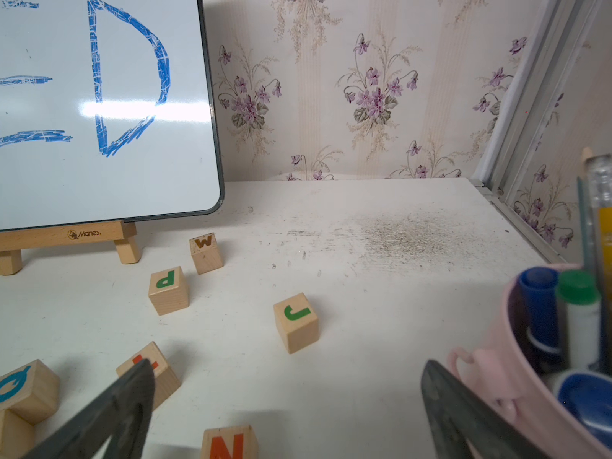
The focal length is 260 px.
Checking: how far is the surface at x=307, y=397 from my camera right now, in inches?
About 7.6 inches.

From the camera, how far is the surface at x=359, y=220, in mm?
About 368 millimeters.

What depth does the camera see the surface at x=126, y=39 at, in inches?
About 10.2 inches.

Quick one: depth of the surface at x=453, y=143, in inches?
About 18.5 inches.

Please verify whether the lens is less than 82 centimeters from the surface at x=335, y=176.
Yes.

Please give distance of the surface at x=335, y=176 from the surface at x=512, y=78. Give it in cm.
About 30.0 centimeters.

